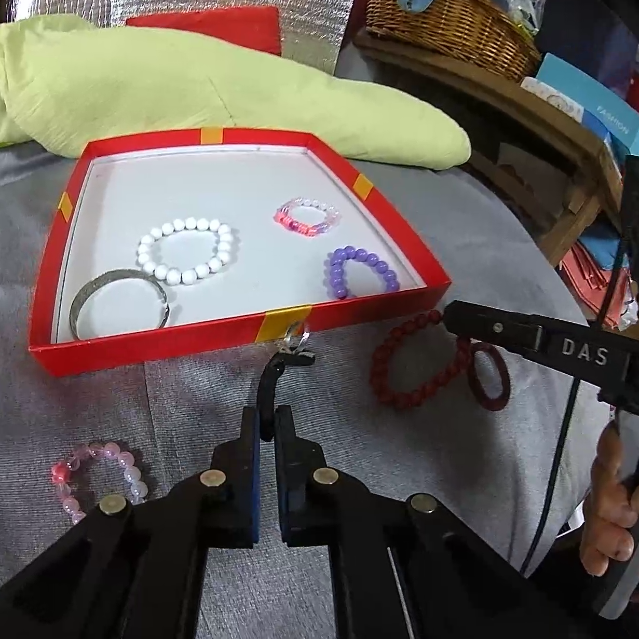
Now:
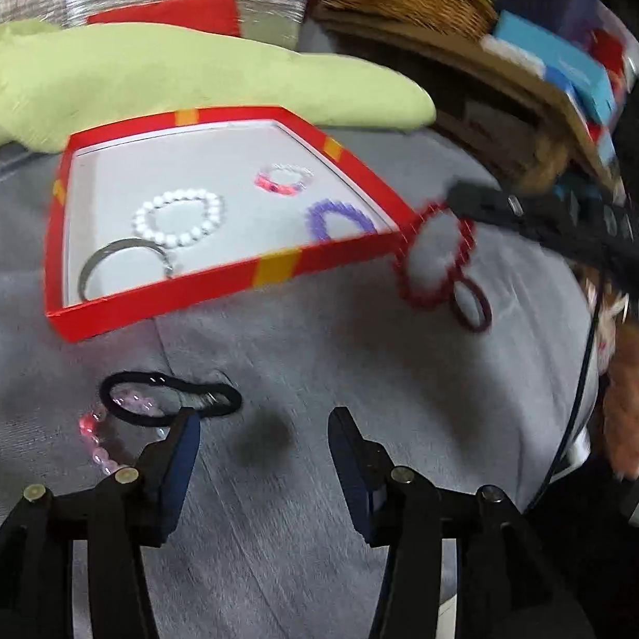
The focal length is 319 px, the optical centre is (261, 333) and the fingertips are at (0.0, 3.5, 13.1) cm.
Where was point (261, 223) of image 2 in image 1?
[275, 266]
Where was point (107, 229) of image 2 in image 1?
[110, 252]
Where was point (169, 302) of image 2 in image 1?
[161, 350]
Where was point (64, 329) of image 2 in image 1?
[48, 364]
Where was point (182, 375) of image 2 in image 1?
[164, 434]
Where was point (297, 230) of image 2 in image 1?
[313, 278]
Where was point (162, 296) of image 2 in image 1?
[154, 343]
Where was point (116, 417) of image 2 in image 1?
[90, 468]
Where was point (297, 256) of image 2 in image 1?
[306, 312]
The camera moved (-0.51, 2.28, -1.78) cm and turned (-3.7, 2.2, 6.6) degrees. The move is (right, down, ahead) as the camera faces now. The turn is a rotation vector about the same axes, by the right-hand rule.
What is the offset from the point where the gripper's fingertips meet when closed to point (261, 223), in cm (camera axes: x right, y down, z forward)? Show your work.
Same point in image 1: (275, 266)
Lens distortion: too large to triangulate
Estimated depth ~ 22.8 cm
Right of the camera ~ 0.0 cm
Down from the camera ~ -8.2 cm
Offset = (right, down, depth) - fingertips = (0.0, -8.2, 22.8) - (0.0, 3.5, 13.1) = (0.0, -11.7, 9.7) cm
Between the fingers? no
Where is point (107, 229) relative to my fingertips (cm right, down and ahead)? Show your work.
Same point in image 1: (110, 252)
Lens distortion: too large to triangulate
Estimated depth ~ 21.4 cm
Right of the camera ~ -11.7 cm
Down from the camera ~ -7.9 cm
Offset = (right, down, depth) - fingertips = (-11.7, -7.9, 21.4) - (0.0, 3.5, 13.1) = (-11.7, -11.4, 8.3) cm
Between the fingers? no
